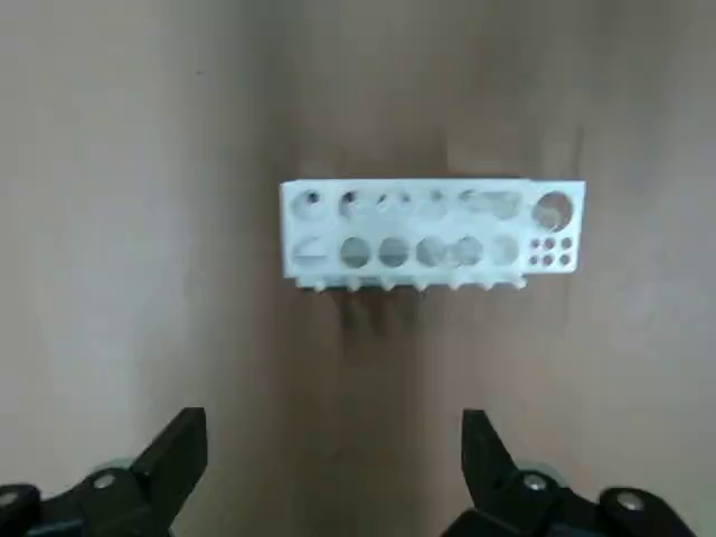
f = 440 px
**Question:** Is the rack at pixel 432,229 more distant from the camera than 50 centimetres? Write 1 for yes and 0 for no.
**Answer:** 0

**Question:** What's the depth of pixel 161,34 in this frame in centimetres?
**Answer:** 35.4

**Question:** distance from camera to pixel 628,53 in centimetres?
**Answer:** 38.3

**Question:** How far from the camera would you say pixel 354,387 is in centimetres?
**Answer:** 43.8

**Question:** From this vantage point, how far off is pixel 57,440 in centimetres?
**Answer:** 42.8

